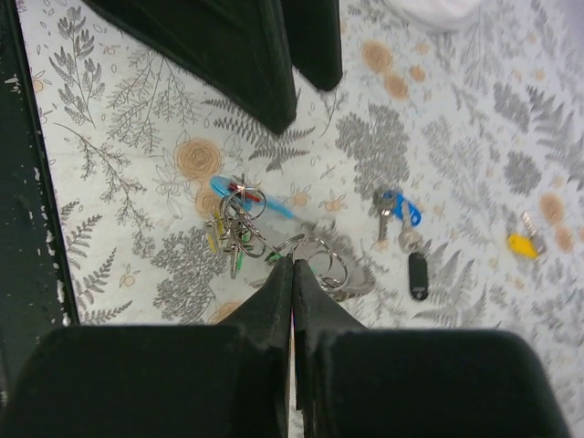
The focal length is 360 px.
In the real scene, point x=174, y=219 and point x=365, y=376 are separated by 0.284 m, point to point.
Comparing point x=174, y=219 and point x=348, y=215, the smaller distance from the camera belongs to point x=174, y=219.
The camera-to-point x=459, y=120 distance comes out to 0.418 m.
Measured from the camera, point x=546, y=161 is 0.452 m away.
